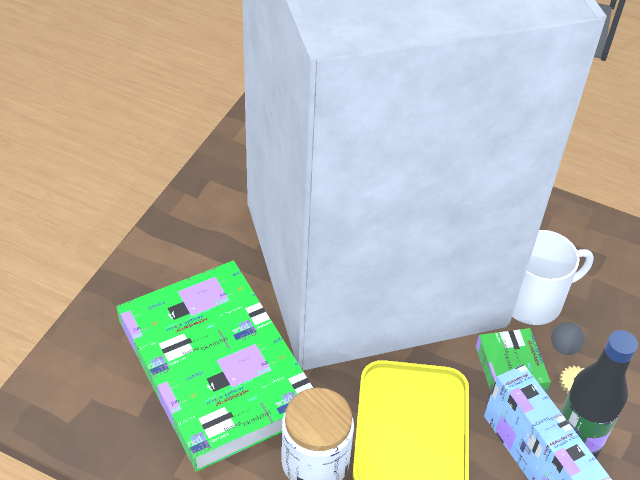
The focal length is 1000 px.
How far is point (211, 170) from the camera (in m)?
1.50
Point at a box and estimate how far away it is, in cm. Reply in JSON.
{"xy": [510, 355], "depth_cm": 126.9}
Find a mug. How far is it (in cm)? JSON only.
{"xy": [549, 263], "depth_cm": 135.7}
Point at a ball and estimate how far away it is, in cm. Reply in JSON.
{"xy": [567, 338], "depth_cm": 127.8}
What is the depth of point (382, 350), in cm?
129.3
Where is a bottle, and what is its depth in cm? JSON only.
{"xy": [600, 392], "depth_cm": 108.3}
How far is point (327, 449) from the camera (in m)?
1.10
